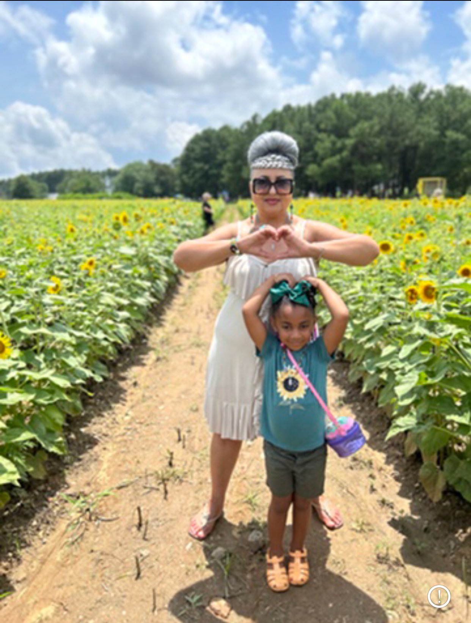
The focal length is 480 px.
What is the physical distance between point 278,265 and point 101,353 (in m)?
2.57

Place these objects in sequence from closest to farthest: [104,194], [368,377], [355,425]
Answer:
[355,425], [368,377], [104,194]

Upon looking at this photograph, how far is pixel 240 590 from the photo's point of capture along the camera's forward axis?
7.48ft

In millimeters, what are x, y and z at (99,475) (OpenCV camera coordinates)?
(-923, 1111, 3236)

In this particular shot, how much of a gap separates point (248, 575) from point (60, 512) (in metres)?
1.21

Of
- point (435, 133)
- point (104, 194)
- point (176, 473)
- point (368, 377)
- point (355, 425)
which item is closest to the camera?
point (355, 425)

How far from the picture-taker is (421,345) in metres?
2.74

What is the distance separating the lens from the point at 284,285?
201cm

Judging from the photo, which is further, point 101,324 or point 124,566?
point 101,324

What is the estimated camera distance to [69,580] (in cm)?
234

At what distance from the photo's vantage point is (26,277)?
12.5ft

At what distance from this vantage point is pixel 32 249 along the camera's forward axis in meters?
5.41

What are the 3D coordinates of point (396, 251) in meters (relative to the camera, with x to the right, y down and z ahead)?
(1.60, -0.60, 4.73)

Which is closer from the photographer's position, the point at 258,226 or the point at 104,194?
the point at 258,226

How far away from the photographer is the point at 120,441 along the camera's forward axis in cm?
369

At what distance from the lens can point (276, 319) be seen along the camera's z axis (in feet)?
6.61

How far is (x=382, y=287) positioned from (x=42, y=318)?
112 inches

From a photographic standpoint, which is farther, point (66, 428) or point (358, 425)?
point (66, 428)

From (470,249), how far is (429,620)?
3069 mm

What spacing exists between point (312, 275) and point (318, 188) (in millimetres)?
56346

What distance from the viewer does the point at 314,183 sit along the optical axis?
5544 centimetres

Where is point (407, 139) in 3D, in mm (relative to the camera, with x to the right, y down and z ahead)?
(18017, -18056, 50062)

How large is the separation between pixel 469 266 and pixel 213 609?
2.28m
